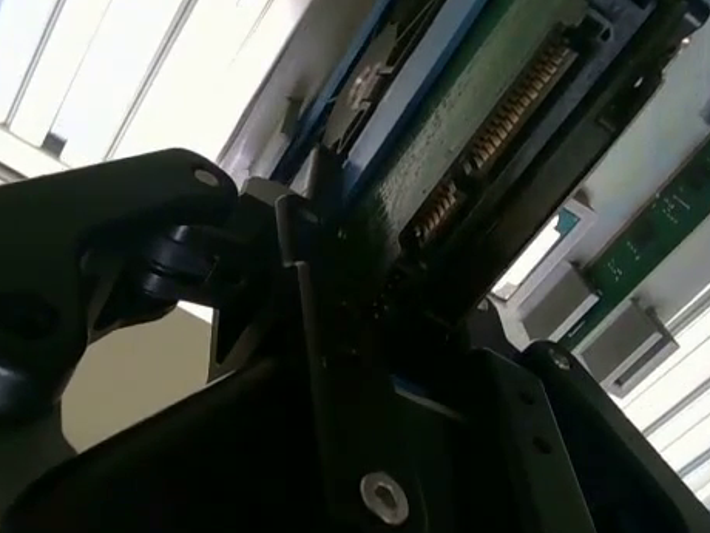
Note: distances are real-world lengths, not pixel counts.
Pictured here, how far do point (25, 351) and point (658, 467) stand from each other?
0.314ft

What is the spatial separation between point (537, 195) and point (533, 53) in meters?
0.023

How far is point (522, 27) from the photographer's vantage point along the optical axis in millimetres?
106

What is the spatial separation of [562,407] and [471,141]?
0.049 metres

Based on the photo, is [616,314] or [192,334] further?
[192,334]

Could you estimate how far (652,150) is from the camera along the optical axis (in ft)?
0.773

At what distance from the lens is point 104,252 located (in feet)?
0.303

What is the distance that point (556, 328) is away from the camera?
25.8 cm

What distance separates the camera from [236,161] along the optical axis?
9.49 inches

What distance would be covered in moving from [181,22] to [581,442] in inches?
7.39

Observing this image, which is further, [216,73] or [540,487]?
[216,73]

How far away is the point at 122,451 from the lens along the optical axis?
0.227ft

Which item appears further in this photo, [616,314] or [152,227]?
[616,314]

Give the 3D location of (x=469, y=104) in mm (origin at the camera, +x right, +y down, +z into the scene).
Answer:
(21, -30, 112)

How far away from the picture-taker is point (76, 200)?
0.296 feet

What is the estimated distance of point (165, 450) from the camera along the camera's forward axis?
0.072 m

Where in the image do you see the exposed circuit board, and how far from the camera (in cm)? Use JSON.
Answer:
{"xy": [490, 110], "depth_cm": 10.5}

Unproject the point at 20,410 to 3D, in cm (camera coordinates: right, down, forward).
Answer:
(-3.7, 1.6, 6.7)
